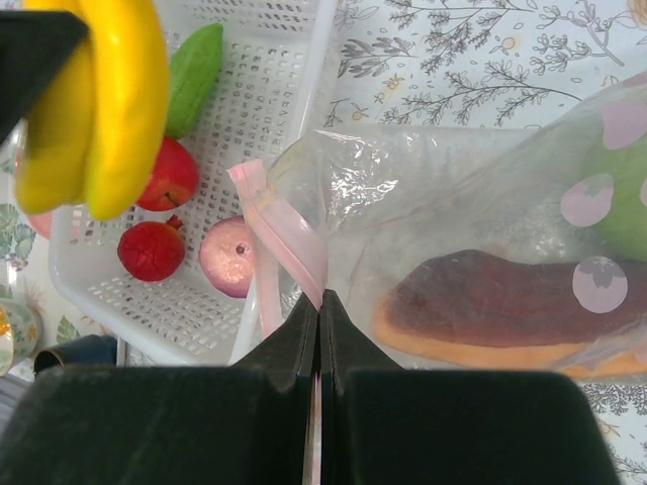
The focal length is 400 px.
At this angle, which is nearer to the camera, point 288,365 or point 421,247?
point 288,365

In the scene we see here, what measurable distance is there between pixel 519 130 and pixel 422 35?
0.117 meters

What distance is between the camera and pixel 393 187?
13.36 inches

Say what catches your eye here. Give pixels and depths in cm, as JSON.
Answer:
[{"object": "green cucumber", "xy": [194, 63], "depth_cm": 38.9}, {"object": "pale green cabbage", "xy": [627, 216], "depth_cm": 27.4}]

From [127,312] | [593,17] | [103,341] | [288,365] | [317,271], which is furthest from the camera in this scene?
[103,341]

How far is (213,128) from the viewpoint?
0.435m

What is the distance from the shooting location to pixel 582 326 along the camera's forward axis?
0.907 ft

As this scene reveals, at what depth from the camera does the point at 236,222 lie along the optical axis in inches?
14.60

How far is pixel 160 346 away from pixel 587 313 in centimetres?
34.5

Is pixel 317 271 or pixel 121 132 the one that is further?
pixel 121 132

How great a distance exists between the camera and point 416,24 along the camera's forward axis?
0.341 m

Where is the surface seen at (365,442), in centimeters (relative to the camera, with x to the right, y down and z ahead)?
(0.3, 1.5, 3.1)

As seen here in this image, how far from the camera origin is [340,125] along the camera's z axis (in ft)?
1.210

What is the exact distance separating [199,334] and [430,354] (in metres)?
0.211

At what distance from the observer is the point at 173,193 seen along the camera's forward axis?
16.19 inches

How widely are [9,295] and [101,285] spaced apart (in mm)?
348

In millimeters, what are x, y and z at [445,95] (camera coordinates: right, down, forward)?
(103, -128, 334)

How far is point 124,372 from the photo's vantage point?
3.4 centimetres
